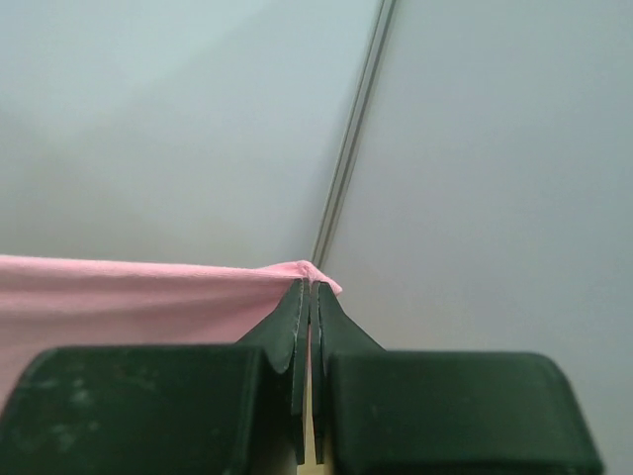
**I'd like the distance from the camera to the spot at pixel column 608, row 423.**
35.2cm.

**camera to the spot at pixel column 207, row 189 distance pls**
85.9cm.

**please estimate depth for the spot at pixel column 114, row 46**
67.2cm.

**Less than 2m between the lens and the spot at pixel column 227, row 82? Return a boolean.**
True

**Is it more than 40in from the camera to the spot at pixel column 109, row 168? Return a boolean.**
False

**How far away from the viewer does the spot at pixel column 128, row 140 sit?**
76.1cm.

